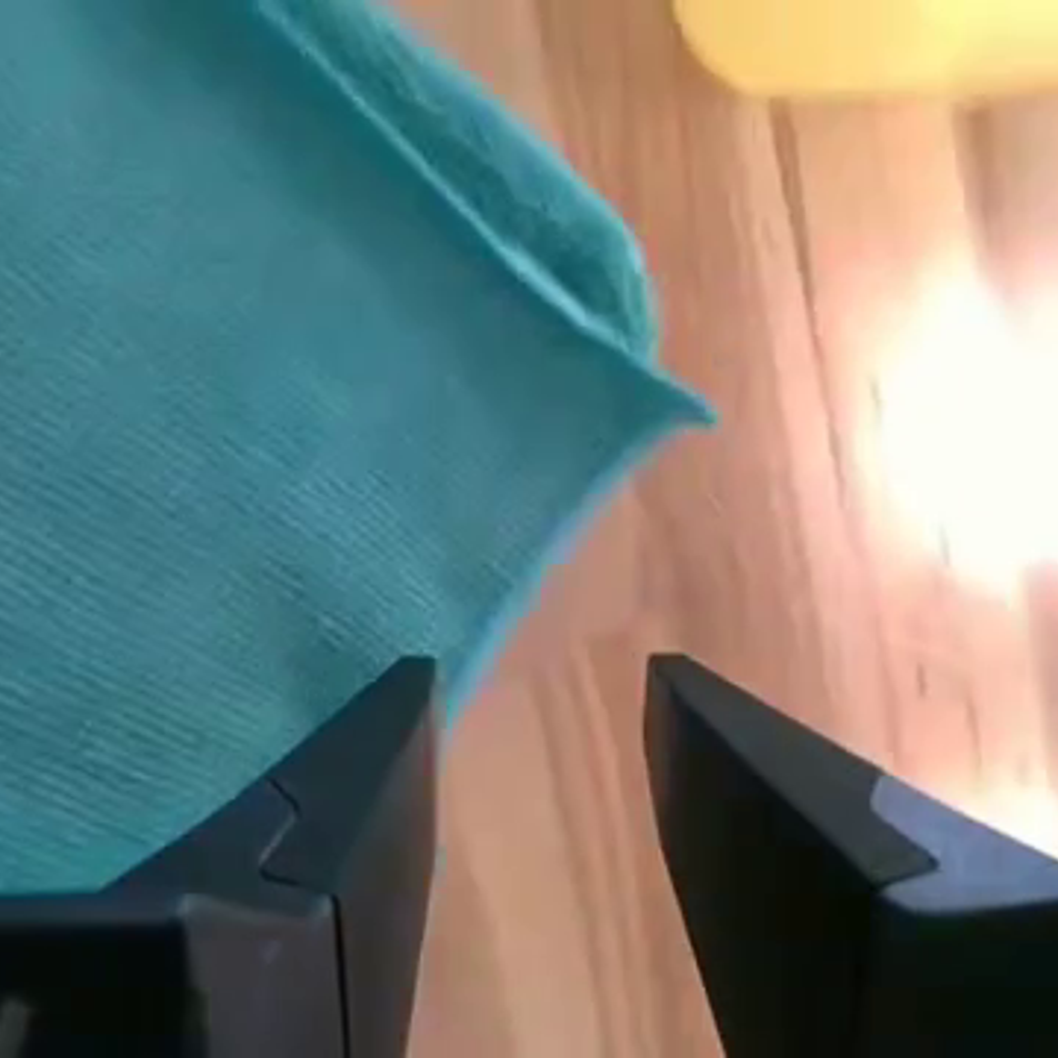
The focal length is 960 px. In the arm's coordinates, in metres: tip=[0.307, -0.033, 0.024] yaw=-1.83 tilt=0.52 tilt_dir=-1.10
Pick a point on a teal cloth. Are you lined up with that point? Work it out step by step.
Teal cloth: pixel (89, 392)
Going straight down, the gripper lands at: (433, 657)
Error right in the picture ≈ -0.047 m
Error up in the picture ≈ 0.036 m
Picture right, in the arm's axes = (cos(yaw), sin(yaw)) = (cos(-1.83), sin(-1.83)) = (-0.256, -0.967)
Picture up, in the arm's axes = (-sin(yaw), cos(yaw)) = (0.967, -0.256)
Move = error right * picture right + error up * picture up = -0.047 * (-0.256, -0.967) + 0.036 * (0.967, -0.256) = (0.047, 0.036) m
Target = tip + move = (0.307, -0.033) + (0.047, 0.036) = (0.354, 0.003) m
Length of the move = sqrt(0.047^2 + 0.036^2) = 0.059 m
Lined up (within 0.02 m)? 0.059 >= 0.02, so no
